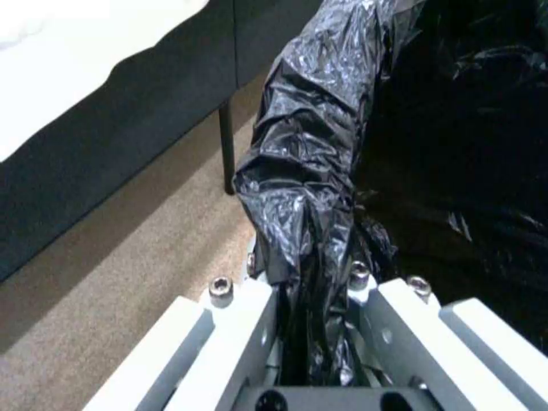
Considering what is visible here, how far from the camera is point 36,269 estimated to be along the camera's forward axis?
1.604 ft

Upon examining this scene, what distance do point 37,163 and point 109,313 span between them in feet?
0.873

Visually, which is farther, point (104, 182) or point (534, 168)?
point (104, 182)

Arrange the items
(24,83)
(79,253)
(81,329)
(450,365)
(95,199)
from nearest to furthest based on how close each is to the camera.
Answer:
1. (450,365)
2. (24,83)
3. (95,199)
4. (81,329)
5. (79,253)

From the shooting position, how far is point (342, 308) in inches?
3.61

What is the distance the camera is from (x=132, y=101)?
0.306 meters

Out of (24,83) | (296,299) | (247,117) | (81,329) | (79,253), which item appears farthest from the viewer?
(247,117)

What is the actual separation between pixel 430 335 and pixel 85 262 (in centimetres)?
58.2

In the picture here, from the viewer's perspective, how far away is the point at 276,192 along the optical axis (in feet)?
0.342

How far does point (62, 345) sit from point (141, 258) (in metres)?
0.148

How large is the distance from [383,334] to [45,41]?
0.230 metres

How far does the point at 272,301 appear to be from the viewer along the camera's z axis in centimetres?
8.6

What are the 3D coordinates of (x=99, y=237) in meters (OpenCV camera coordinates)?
(-0.335, 0.049, 0.535)

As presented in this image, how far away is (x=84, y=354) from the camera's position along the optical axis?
0.417 meters

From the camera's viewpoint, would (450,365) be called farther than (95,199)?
No

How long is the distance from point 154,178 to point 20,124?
45.9 centimetres

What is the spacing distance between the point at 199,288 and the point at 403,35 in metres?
0.429

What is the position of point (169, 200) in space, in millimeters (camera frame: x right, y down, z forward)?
(-222, -5, 599)

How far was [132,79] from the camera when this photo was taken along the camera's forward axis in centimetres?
29.3

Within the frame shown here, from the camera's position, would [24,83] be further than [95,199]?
No

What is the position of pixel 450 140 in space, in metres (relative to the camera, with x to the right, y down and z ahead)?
(0.126, -0.034, 0.196)

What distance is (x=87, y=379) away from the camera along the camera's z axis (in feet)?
1.308

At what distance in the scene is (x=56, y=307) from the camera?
1.489ft
